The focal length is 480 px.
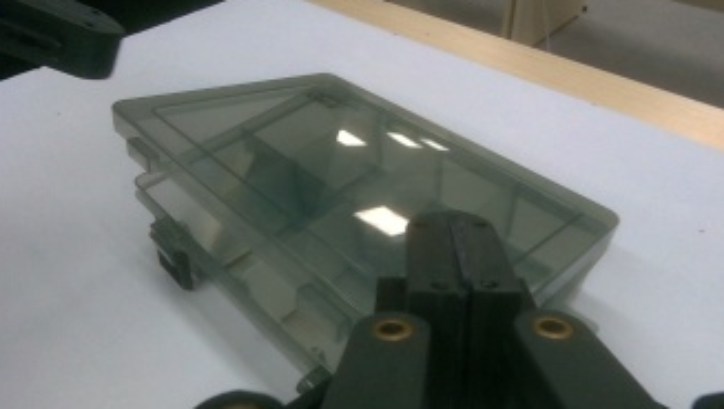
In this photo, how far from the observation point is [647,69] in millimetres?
1713

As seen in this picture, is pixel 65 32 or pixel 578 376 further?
pixel 65 32

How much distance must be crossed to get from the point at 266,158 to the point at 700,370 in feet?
0.76

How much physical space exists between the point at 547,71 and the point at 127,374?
402mm

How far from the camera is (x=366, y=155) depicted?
27.1 cm

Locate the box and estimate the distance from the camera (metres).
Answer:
(355, 186), 0.254 metres

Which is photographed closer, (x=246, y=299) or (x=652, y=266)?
(x=246, y=299)

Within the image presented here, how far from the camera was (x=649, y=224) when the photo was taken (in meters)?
0.26

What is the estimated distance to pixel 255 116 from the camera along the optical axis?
28.1cm

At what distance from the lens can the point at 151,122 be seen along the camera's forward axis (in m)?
0.25

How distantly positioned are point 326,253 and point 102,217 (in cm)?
15.8

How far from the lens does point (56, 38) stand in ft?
0.67

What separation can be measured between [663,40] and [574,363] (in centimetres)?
227.6

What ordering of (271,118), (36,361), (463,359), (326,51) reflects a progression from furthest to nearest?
(326,51) → (271,118) → (36,361) → (463,359)

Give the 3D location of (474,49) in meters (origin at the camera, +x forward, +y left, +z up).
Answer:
(0.475, -0.113, 0.154)

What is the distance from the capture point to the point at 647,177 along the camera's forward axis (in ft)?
0.95

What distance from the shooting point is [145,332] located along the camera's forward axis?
23.5cm

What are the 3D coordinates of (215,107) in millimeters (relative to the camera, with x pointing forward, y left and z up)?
(278, 81, 54)
